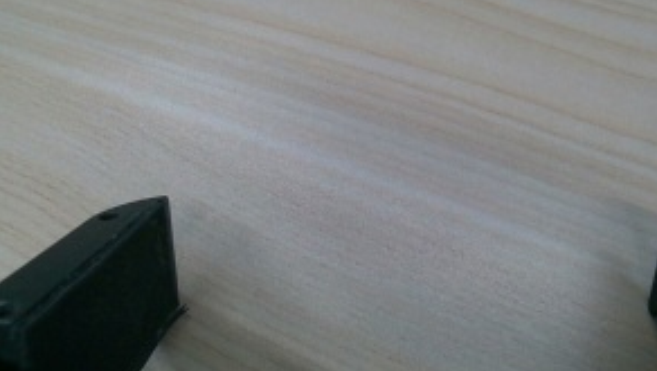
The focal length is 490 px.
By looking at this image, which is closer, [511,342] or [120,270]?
[120,270]

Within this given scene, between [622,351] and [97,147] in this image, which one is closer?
[622,351]

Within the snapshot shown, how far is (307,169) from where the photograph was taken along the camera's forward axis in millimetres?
113

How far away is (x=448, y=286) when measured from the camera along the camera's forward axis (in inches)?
3.92

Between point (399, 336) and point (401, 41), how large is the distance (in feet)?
0.243

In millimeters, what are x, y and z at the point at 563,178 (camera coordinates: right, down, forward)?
(54, -2, 108)

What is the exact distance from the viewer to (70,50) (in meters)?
0.132

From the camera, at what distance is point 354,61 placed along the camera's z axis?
12.5 cm

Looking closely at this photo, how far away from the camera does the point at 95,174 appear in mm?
116

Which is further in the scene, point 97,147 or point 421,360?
point 97,147

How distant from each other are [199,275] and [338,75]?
2.29 inches

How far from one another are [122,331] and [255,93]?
0.230ft

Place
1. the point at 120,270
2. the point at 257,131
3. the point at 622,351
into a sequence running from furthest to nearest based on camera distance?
the point at 257,131 > the point at 622,351 > the point at 120,270

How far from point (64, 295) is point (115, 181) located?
0.207ft

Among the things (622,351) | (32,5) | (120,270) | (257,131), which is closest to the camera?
(120,270)

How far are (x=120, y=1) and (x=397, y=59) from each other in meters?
0.079

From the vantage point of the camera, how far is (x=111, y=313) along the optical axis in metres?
0.065

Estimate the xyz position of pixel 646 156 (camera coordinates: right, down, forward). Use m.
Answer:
(0.074, -0.007, 0.108)

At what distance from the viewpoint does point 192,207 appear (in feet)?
0.364

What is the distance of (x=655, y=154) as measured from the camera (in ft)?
0.355

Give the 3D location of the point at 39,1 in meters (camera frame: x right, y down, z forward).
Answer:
(-0.080, -0.051, 0.140)

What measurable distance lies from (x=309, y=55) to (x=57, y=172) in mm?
66

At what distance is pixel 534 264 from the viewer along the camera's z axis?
0.100 m
